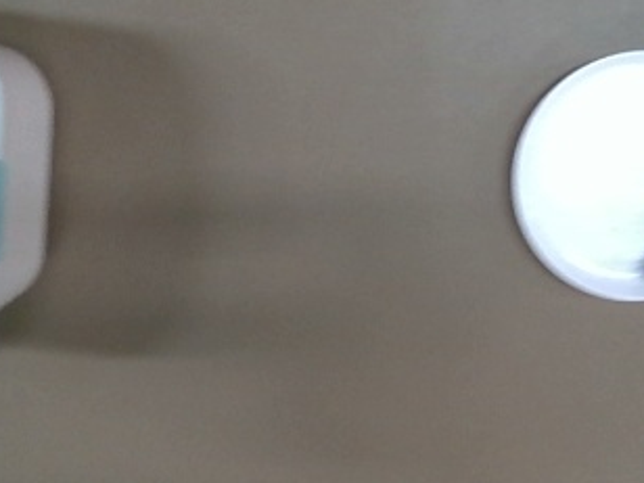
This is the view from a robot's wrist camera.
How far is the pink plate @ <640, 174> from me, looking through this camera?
I'd say 0.586 meters.

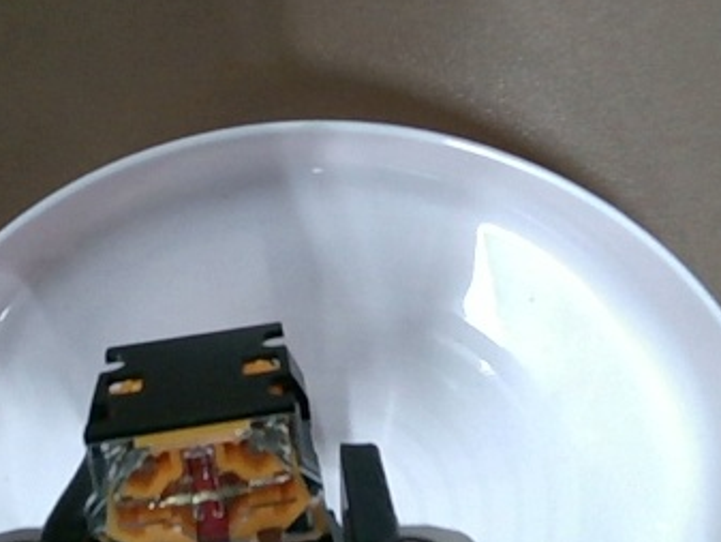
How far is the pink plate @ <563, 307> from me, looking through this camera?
I'd say 0.169 meters.

